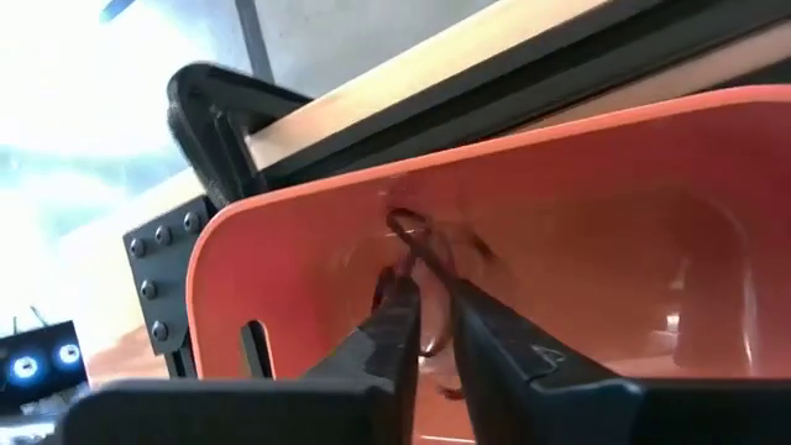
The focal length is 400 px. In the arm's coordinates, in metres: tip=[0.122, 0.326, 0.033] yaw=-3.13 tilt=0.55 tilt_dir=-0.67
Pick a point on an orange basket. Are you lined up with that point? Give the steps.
Orange basket: pixel (593, 210)
Going straight down, the gripper lands at: (464, 282)
Gap right in the picture ≈ 0.038 m
Gap up in the picture ≈ 0.024 m
Picture right, in the arm's axes = (cos(yaw), sin(yaw)) = (cos(-3.13), sin(-3.13)) = (-1.000, -0.012)
Picture up, in the arm's axes = (-sin(yaw), cos(yaw)) = (0.012, -1.000)
Move = gap right * picture right + gap up * picture up = 0.038 * (-1.000, -0.012) + 0.024 * (0.012, -1.000) = (-0.038, -0.024) m
Goal = tip + move = (0.122, 0.326) + (-0.038, -0.024) = (0.084, 0.302) m
Length of the move = sqrt((-0.038)^2 + (-0.024)^2) = 0.045 m
Lined up (within 0.02 m)? 0.045 >= 0.02, so no
